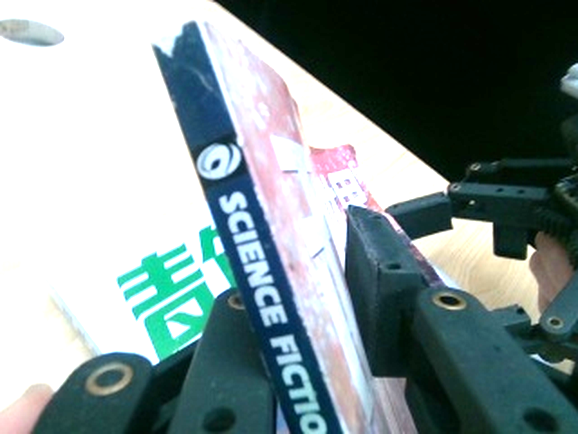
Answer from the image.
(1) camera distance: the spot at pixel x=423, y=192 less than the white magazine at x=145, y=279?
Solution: No.
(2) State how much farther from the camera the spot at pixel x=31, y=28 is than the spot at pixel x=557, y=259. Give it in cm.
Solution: ~11.2 centimeters.
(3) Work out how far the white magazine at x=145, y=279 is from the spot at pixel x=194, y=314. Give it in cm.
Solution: ~2.8 centimeters.
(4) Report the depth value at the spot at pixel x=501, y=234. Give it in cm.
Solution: ~23.1 centimeters.
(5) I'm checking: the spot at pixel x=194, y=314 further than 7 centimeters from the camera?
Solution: Yes.
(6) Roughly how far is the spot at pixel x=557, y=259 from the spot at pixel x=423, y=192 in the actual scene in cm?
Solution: ~16.3 centimeters.
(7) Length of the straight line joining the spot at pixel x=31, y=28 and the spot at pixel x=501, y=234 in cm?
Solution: ~38.7 centimeters.
